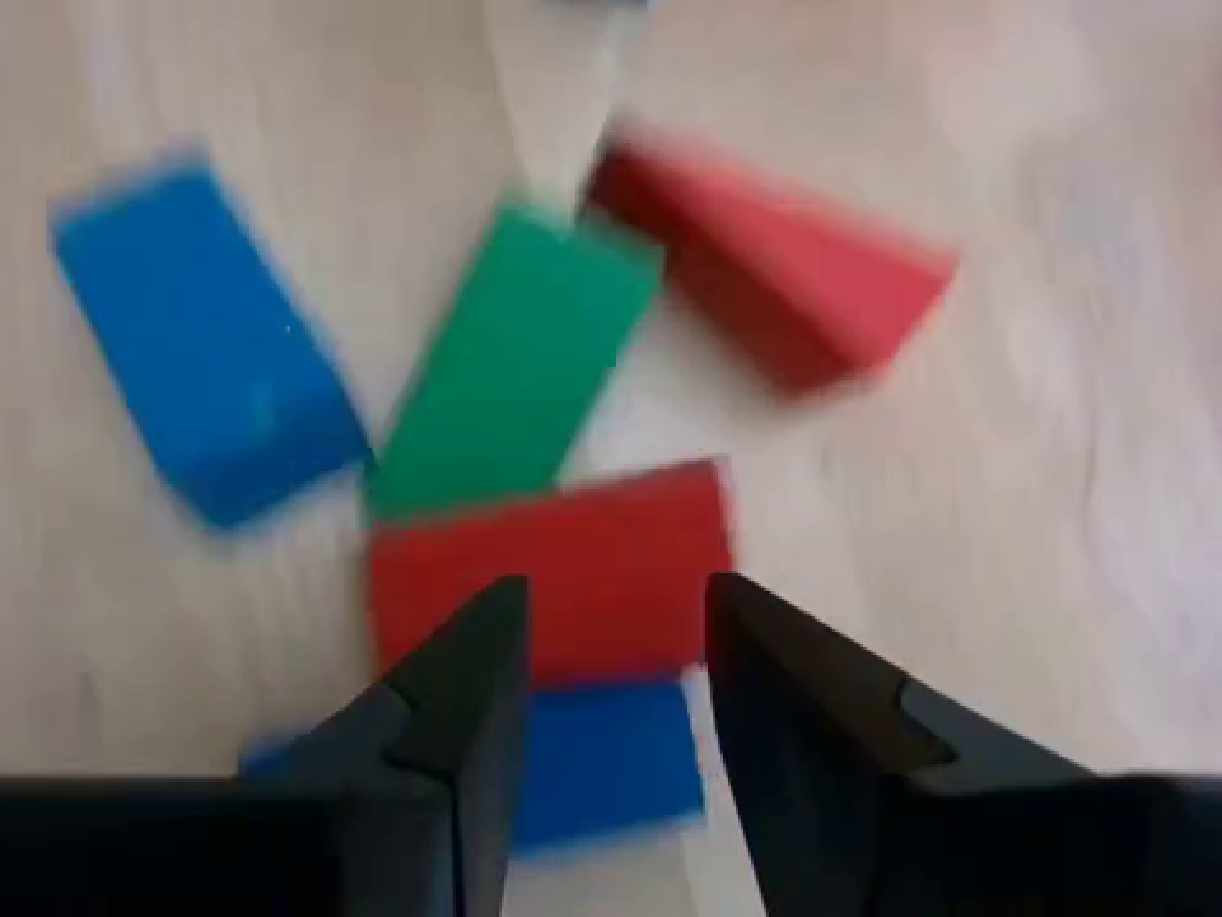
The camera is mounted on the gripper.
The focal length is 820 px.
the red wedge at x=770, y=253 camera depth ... 13 cm
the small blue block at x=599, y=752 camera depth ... 13 cm
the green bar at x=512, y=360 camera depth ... 14 cm
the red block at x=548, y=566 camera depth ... 13 cm
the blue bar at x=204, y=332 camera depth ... 13 cm
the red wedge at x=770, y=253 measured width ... 3 cm
